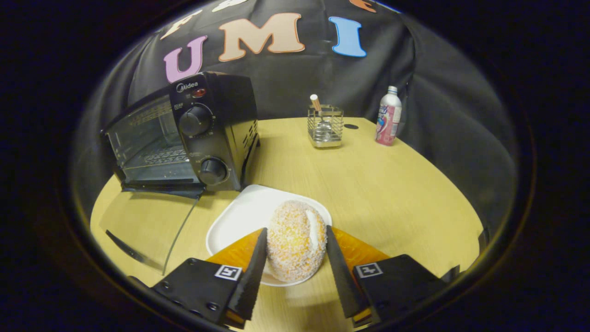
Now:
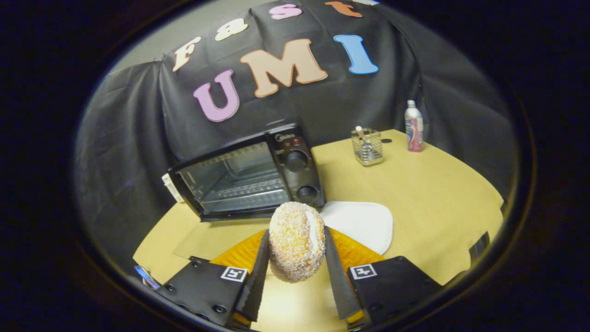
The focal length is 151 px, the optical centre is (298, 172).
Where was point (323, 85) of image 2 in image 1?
[296, 58]
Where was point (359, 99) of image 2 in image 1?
[332, 78]
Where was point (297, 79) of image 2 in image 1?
[269, 48]
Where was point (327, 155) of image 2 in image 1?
[276, 130]
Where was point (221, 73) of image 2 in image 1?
[196, 38]
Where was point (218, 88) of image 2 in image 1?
[187, 52]
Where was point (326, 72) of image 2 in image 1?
[304, 45]
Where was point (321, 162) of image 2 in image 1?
[264, 135]
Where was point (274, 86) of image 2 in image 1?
[242, 52]
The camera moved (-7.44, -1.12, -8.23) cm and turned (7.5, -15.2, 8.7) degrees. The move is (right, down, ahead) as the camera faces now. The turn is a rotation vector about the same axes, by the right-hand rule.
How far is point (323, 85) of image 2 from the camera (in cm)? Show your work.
Match in image 1: (296, 58)
Lens distortion: too large to triangulate
Depth ≈ 56.5 cm
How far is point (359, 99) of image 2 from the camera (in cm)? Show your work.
Match in image 1: (332, 78)
Lens distortion: too large to triangulate
Depth ≈ 58.1 cm
